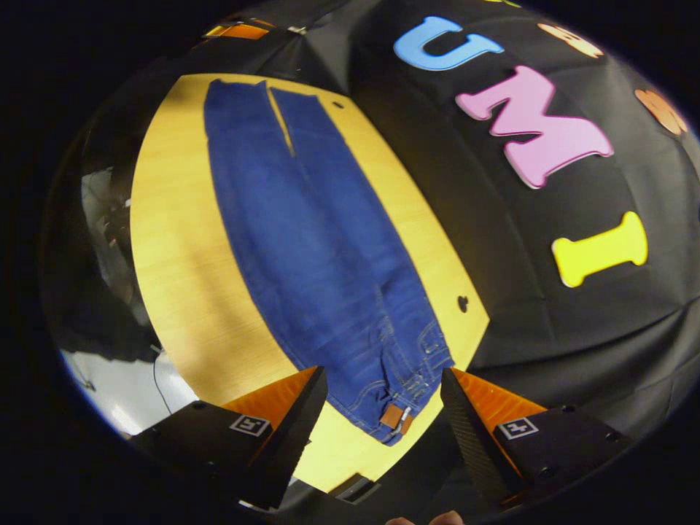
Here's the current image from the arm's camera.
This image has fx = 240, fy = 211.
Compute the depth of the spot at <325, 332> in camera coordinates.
Around 30.0 centimetres.

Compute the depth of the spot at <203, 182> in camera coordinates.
Around 27.2 centimetres.

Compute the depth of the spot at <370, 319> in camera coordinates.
Around 35.6 centimetres.

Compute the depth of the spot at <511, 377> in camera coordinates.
Around 54.2 centimetres.

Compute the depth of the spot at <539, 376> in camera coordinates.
Around 46.2 centimetres.

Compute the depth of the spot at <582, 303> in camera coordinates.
Around 37.3 centimetres.

